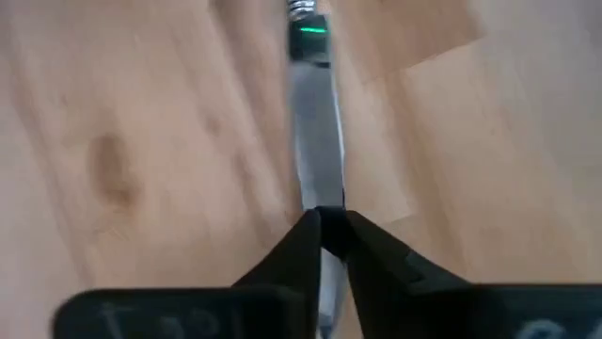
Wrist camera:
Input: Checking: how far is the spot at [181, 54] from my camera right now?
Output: 10.4 cm.
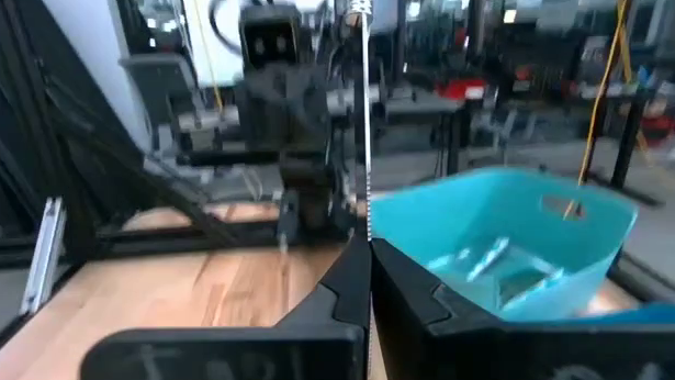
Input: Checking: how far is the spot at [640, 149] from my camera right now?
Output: 339.3 cm.
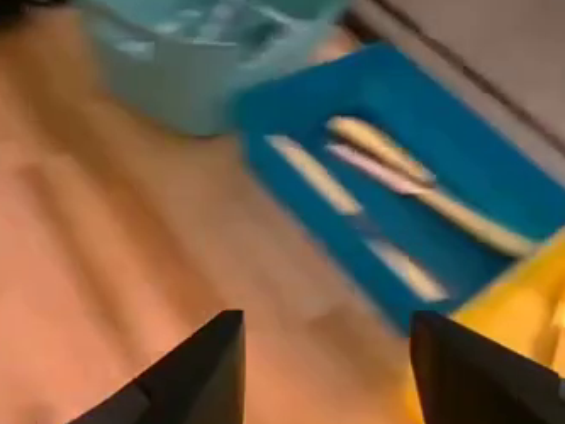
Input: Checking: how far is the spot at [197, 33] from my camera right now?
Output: 63.6 cm.
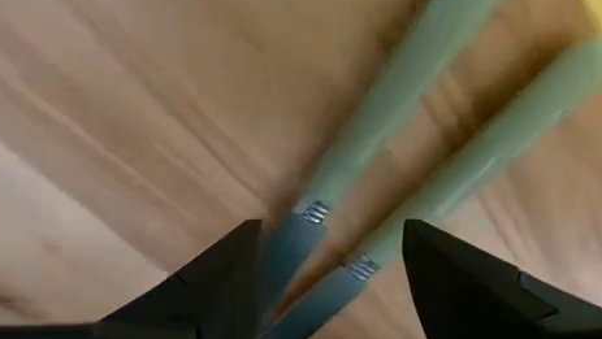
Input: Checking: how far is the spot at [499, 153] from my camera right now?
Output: 13.2 cm.
